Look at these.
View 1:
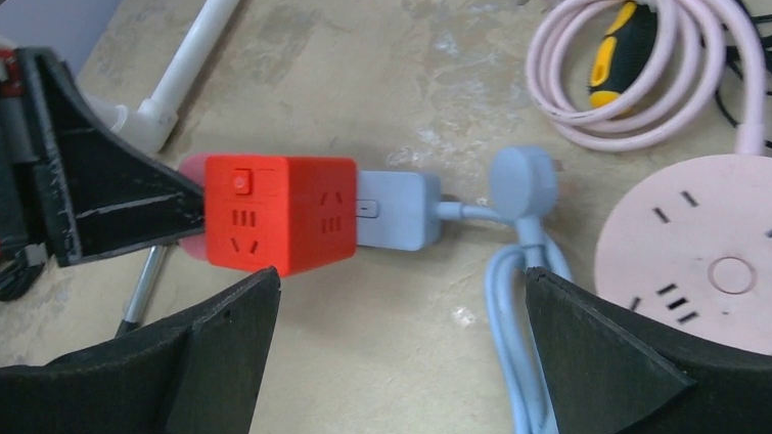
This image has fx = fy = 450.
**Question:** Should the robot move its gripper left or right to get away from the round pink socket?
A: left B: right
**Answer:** B

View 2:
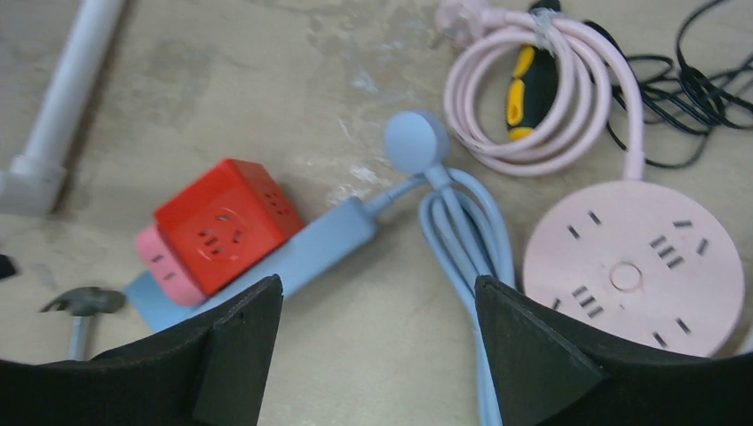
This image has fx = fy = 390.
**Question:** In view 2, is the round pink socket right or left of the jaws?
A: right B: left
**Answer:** A

